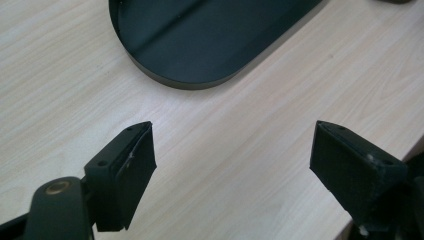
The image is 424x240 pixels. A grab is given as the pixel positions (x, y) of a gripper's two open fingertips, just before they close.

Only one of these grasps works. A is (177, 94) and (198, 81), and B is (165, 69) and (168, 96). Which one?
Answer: B

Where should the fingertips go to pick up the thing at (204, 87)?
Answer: [[188, 100], [189, 75]]

